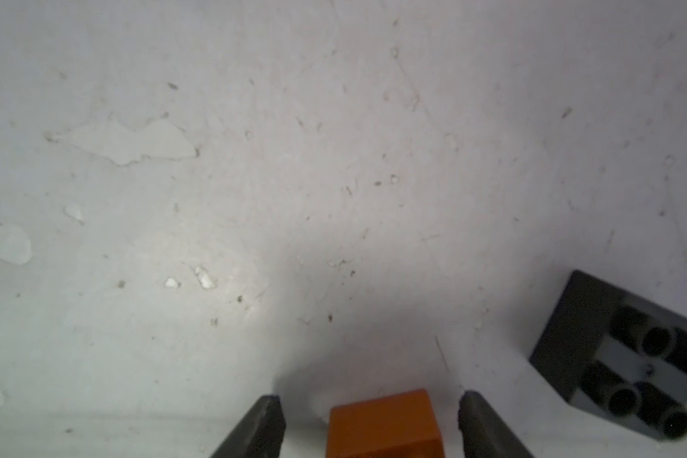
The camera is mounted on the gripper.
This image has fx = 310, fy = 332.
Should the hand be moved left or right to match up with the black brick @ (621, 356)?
Confirmed: right.
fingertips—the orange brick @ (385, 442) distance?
About 0.5 in straight-line.
